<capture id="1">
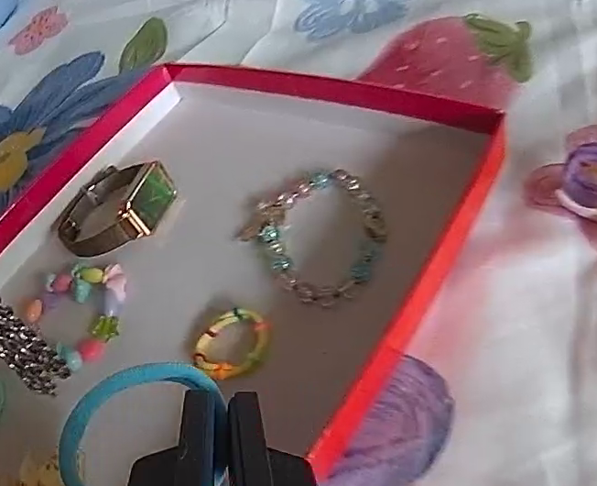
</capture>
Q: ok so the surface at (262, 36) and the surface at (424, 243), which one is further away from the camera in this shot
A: the surface at (262, 36)
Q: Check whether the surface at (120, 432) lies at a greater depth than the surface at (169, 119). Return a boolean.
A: false
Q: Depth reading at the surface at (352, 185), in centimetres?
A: 25.3 cm
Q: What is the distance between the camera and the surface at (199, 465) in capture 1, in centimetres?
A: 9.1 cm
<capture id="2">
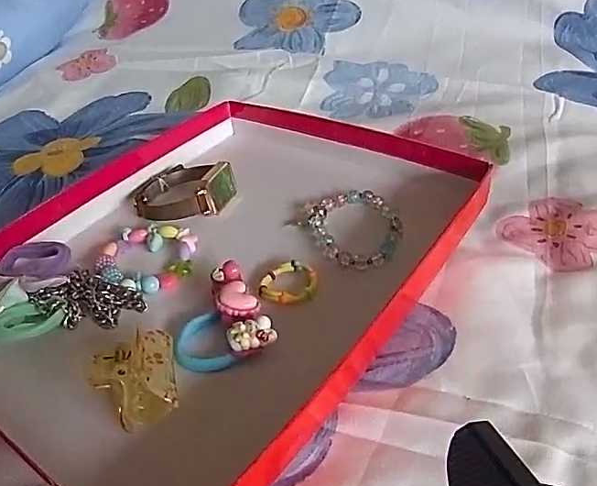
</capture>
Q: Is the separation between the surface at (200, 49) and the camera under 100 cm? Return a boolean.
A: true
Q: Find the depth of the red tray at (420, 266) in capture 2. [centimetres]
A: 25.4 cm
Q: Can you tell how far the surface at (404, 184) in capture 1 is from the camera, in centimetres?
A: 24.5 cm
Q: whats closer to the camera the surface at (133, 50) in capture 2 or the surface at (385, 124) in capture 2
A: the surface at (385, 124) in capture 2
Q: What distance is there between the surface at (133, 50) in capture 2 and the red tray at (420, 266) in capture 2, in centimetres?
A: 54.6 cm
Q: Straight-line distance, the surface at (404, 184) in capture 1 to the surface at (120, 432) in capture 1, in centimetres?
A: 15.7 cm
